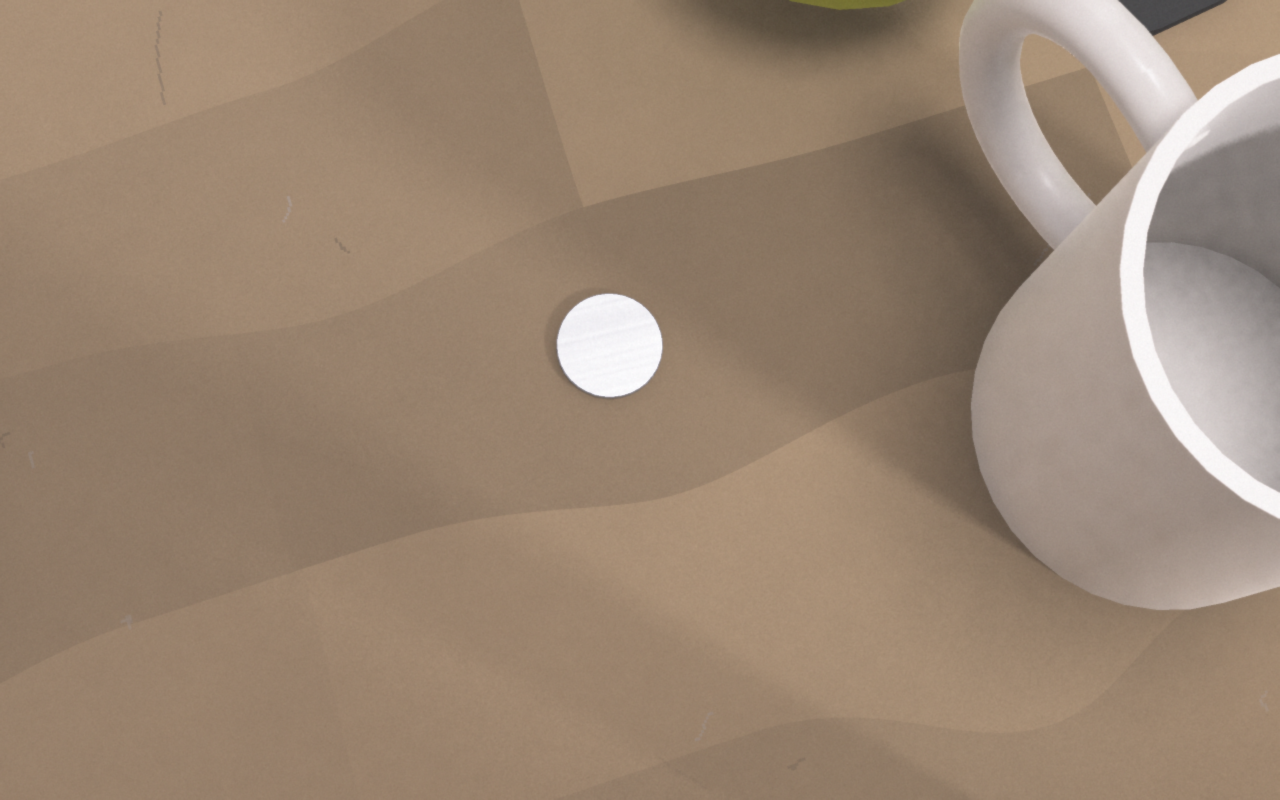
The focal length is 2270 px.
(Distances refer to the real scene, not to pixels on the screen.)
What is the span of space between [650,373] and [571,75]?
2.21 inches

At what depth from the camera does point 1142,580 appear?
36.5 cm

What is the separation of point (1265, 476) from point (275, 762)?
17.7cm

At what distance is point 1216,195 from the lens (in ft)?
1.212

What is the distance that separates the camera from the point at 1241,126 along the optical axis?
328mm

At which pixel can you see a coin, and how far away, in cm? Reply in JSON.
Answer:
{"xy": [609, 346], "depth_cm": 39.4}

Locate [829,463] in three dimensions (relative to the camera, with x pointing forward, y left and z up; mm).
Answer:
(395, -33, -11)

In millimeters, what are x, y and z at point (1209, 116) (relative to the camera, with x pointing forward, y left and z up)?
(301, -76, 38)

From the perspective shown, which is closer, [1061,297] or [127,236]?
[1061,297]

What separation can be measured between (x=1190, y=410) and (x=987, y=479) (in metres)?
0.038

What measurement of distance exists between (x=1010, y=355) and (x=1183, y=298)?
49 millimetres

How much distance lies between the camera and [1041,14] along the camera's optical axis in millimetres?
325

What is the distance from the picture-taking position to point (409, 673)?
385mm

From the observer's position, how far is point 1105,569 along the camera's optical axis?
0.370 m

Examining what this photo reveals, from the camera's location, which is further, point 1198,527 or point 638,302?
point 638,302

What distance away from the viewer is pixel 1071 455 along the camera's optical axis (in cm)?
33.9

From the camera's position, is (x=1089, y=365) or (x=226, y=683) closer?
(x=1089, y=365)

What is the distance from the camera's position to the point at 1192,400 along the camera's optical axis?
15.57 inches
